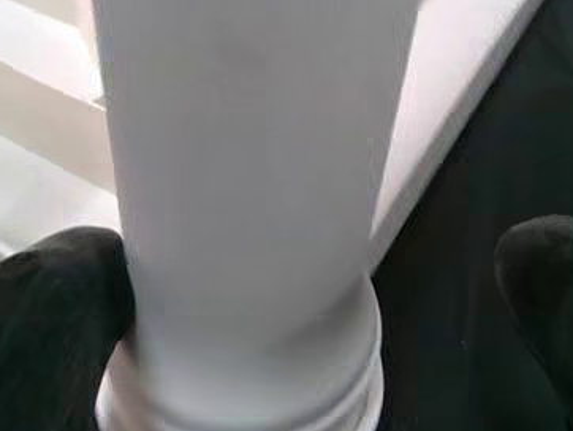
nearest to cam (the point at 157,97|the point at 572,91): the point at 157,97
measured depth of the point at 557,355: 3.4 inches
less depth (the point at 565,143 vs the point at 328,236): the point at 328,236
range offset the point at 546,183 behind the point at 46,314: 4.6 inches
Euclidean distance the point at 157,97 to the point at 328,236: 1.1 inches
